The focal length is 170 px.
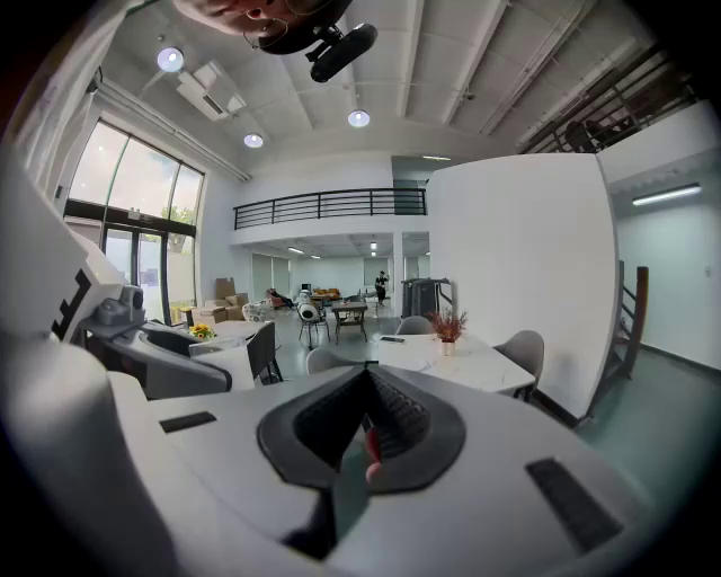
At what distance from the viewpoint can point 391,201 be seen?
4.42 metres

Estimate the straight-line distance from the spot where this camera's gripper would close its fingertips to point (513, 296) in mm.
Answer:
2171

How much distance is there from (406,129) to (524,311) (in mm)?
5512

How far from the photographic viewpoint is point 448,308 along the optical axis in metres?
2.87

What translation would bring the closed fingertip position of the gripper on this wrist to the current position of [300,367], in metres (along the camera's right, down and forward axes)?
(-0.869, 1.049, 1.986)

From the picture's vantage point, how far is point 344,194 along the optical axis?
4467 millimetres

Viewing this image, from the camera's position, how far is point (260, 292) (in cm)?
630.8

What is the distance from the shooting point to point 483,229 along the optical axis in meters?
2.00

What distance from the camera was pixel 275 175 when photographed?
459.1 centimetres

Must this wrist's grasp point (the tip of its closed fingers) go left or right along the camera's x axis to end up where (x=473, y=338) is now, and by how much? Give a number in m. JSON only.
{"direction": "right", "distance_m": 0.762}

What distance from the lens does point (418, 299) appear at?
2895 millimetres

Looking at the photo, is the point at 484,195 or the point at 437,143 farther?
the point at 437,143

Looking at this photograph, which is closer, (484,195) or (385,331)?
(484,195)

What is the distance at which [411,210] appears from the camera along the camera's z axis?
4.44 meters

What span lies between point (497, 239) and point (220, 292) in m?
6.43

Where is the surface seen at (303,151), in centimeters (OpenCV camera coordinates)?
(-189.1, -413.1, 427.5)

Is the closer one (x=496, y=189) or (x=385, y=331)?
(x=496, y=189)

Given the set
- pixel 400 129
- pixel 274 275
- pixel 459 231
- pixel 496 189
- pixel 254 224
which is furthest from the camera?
pixel 274 275

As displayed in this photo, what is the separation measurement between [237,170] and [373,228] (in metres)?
4.79

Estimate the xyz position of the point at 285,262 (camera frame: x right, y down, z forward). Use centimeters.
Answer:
(-382.8, -116.4, 772.3)

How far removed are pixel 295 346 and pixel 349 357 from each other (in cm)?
106.8

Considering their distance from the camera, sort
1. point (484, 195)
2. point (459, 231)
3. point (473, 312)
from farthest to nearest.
point (459, 231)
point (473, 312)
point (484, 195)

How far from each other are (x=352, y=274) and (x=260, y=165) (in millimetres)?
5439

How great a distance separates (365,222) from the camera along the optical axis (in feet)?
14.33

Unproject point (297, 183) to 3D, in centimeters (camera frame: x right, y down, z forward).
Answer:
(-205.3, -314.7, 455.5)

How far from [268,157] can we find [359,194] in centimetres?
341.6

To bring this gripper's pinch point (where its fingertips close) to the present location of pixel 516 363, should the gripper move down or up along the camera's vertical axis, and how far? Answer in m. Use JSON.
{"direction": "down", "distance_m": 0.500}
